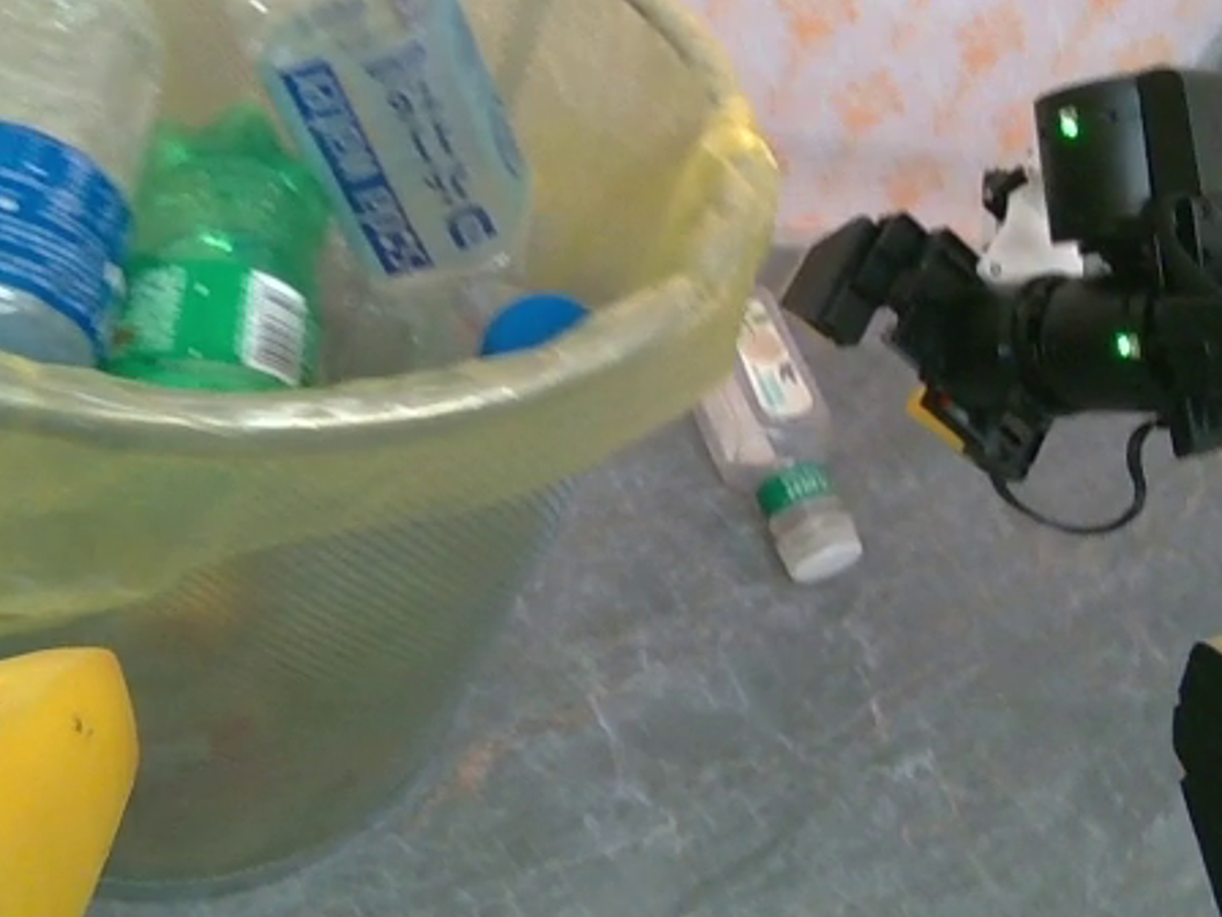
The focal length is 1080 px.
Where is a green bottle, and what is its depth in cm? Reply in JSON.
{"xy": [219, 315], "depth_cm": 28.5}
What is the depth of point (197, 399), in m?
0.175
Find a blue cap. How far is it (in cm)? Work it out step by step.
Pixel: (541, 315)
Endpoints: (482, 346), (572, 300)
Size in the image = sqrt((572 - 482)^2 + (346 - 300)^2) = 101 px
True size: about 2.4 cm
Distance from the camera = focal length * true size / size in the image = 1080 * 2.4 / 101 = 25.7 cm
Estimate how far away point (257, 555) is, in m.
0.218
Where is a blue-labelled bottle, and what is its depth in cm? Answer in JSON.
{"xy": [353, 25], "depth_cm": 29.2}
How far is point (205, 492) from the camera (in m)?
0.189
